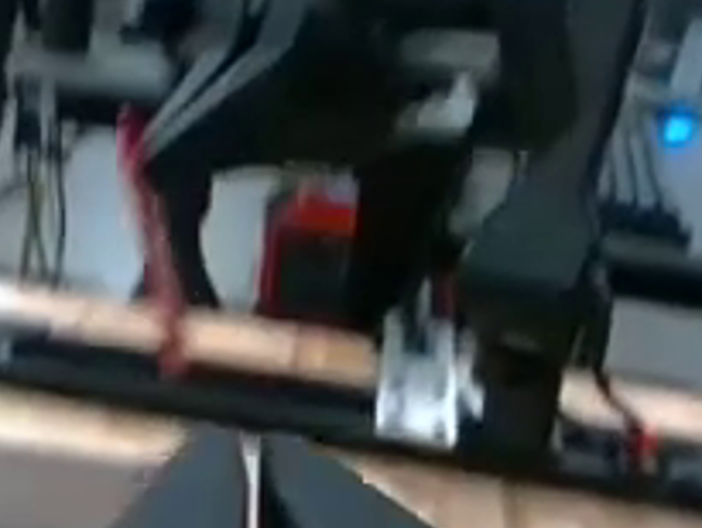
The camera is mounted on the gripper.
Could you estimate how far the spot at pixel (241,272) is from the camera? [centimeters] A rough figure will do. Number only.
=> 307
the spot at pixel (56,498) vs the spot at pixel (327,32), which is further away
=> spot at pixel (56,498)
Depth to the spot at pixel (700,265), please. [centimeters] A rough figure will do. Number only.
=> 100
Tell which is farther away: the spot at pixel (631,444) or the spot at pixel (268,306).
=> spot at pixel (268,306)
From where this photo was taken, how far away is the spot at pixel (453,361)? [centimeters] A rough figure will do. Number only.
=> 82
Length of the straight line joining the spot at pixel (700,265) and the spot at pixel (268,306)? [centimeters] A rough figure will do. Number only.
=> 198
